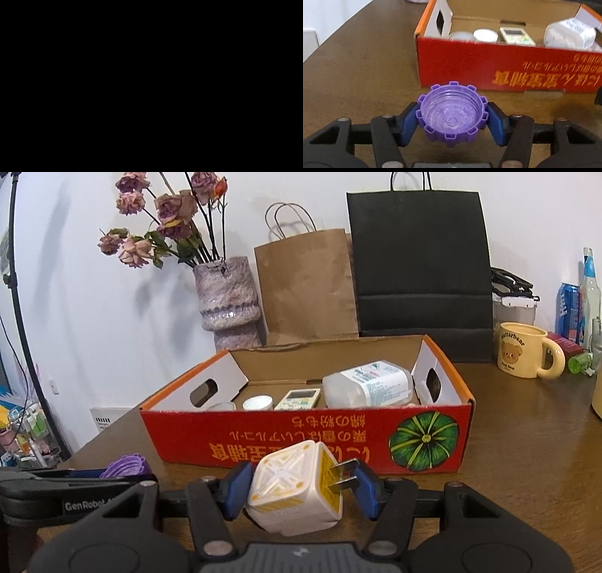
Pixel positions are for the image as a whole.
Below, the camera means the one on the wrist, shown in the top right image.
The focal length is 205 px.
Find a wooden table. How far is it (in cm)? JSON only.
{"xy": [353, 73], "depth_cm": 26.4}
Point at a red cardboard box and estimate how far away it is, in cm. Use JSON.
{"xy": [523, 71], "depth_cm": 22.5}
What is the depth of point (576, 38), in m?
0.27
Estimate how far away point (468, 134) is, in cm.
12.2
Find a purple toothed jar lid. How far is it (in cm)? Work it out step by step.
Pixel: (452, 113)
Edge pixels: (417, 120), (486, 107)
Size in pixels = √((486 - 417)² + (120 - 107)²) = 70 px
Actual size ≈ 4.7 cm
Distance from the camera = focal length · actual size / size in pixels = 205 · 4.7 / 70 = 13.8 cm
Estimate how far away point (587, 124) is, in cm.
19.7
